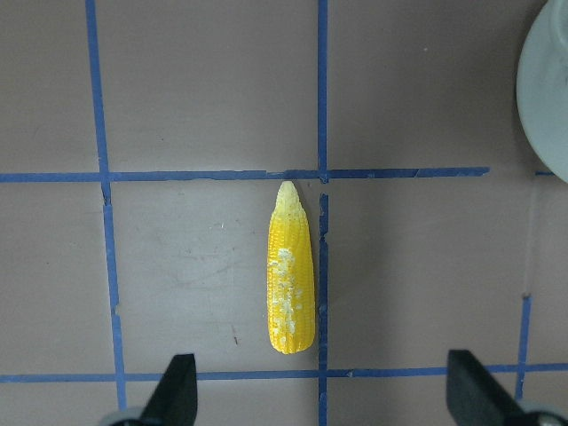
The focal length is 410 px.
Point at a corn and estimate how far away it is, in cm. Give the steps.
Location: (290, 302)
Edges: (291, 182), (291, 352)
Size in the image = 352 − 182 = 170 px
Real size ≈ 17.4 cm
Depth = focal length × real size ÷ size in the image = 410 × 17.4 ÷ 170 = 42.0 cm
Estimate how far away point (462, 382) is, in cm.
13.3
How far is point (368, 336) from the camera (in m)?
0.450
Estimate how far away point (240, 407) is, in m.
0.462
